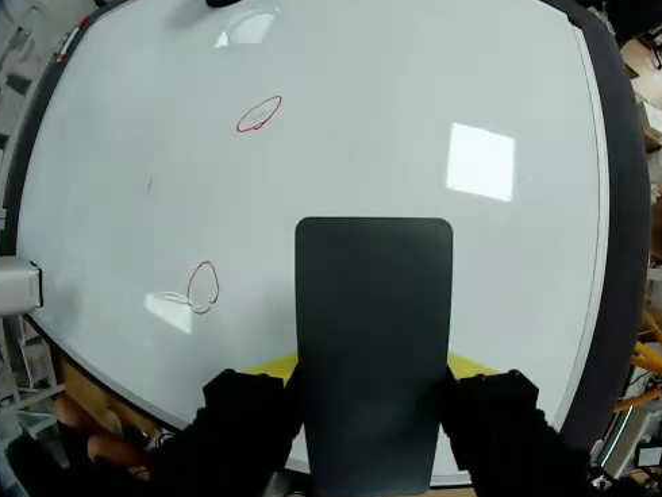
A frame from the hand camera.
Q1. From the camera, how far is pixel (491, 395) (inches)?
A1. 2.5in

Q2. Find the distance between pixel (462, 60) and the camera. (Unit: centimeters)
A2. 20.1cm

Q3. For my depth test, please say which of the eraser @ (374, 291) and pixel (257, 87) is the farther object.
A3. pixel (257, 87)

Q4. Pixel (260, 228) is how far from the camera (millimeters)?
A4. 220mm

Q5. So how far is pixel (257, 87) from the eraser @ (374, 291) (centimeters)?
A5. 22.7cm

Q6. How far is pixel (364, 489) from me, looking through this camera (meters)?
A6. 0.081m

